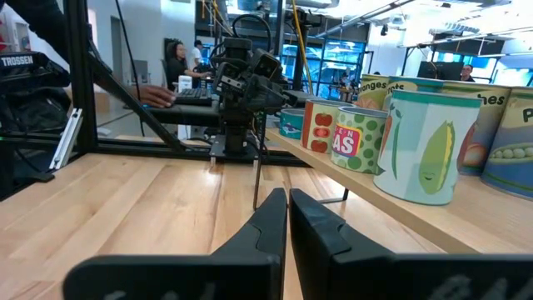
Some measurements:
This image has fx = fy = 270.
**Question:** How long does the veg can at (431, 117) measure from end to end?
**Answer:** Taking its longest dimension, the veg can at (431, 117) measures about 8.5 cm.

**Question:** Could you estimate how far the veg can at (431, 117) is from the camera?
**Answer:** From where the picture was taken, the veg can at (431, 117) is about 20.1 cm away.

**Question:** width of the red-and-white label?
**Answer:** The breadth of the red-and-white label is about 2.9 cm.

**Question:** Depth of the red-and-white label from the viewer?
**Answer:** From where the picture was taken, the red-and-white label is about 27.7 cm away.

